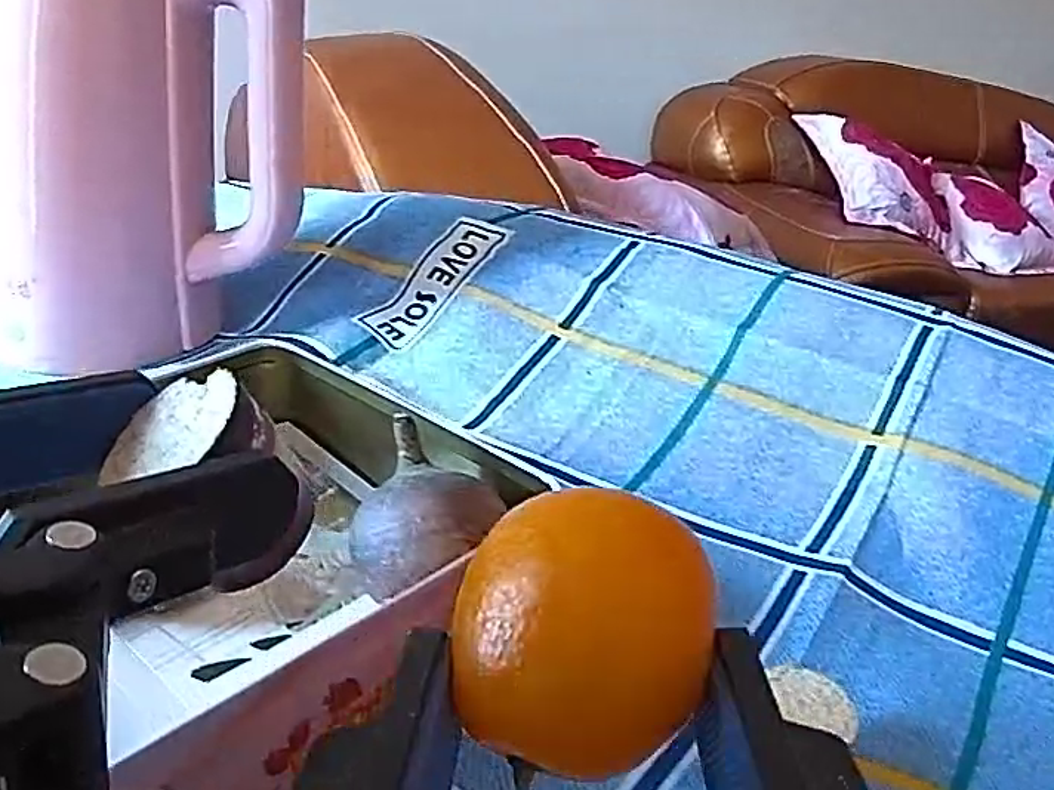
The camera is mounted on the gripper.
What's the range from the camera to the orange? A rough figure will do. 103mm
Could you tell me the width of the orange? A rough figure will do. 32mm
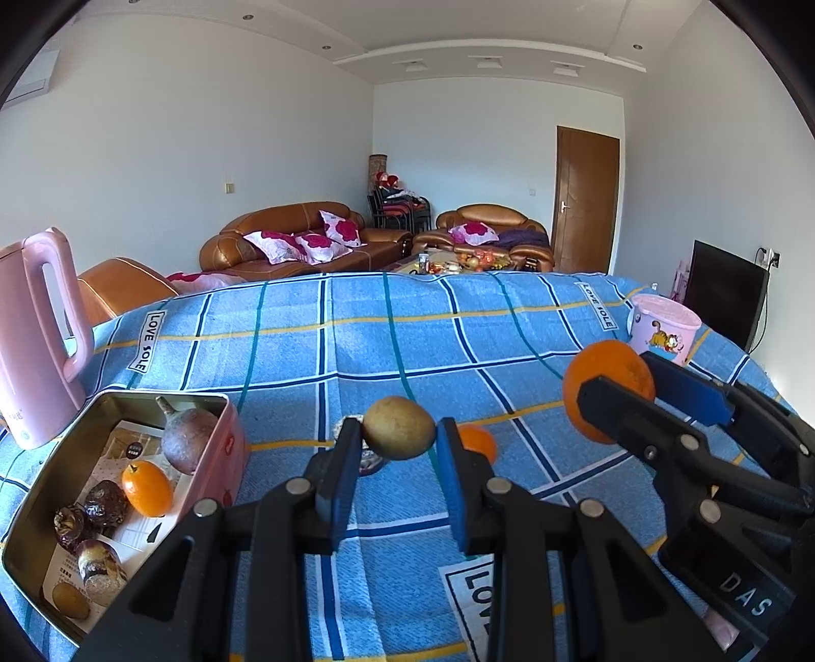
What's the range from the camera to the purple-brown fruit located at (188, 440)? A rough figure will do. 159mm
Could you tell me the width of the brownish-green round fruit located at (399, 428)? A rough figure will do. 27mm
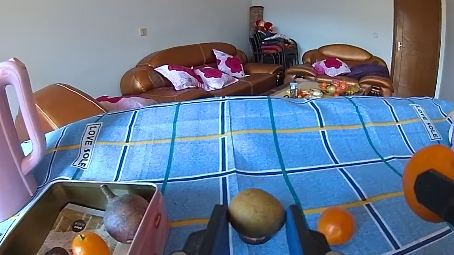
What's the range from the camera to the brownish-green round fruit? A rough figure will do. 113mm
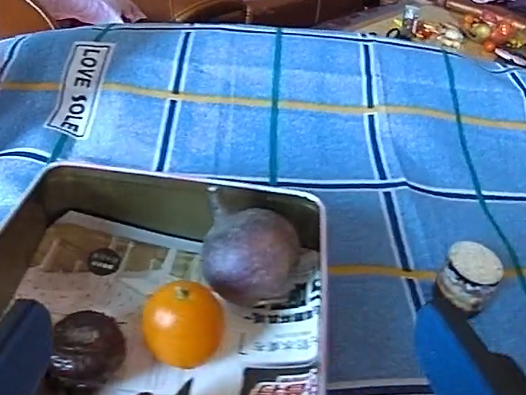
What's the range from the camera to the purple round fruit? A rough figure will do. 214mm
